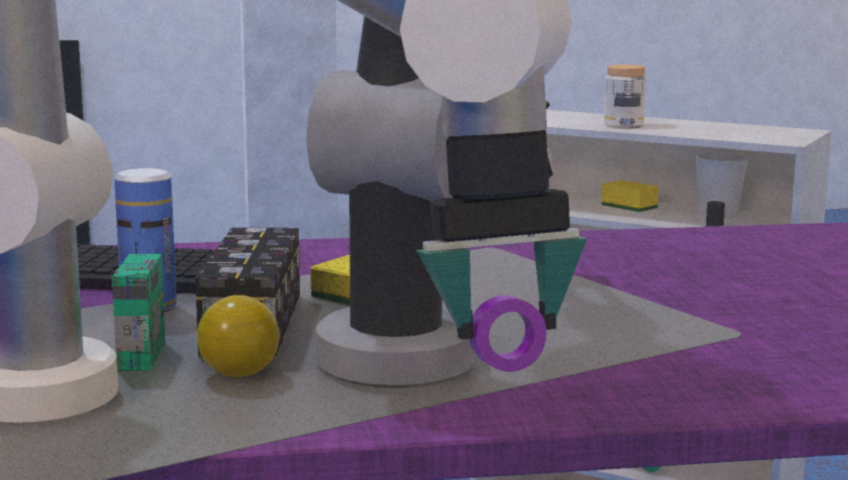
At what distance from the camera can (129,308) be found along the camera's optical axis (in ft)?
3.381

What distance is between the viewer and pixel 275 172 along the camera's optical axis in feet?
11.032

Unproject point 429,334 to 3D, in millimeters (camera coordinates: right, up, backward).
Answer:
(5, -77, -1030)

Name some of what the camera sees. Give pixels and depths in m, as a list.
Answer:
- can [147,221]: 1.176 m

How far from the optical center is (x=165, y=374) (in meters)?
1.035

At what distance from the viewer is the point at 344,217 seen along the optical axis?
185.59 inches

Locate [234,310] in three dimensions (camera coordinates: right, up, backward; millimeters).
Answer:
(-151, -56, -1002)

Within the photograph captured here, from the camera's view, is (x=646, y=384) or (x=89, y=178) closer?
(x=89, y=178)

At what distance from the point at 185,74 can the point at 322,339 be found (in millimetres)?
3549

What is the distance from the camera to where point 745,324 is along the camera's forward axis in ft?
3.882

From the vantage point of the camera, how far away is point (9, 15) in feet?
2.888

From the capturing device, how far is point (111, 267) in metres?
1.309

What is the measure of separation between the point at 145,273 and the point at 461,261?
0.328 meters

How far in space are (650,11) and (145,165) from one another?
2012 mm

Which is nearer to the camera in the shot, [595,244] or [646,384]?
[646,384]

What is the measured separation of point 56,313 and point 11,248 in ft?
0.215

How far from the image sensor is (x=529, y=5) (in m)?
0.765

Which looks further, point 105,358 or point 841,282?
point 841,282
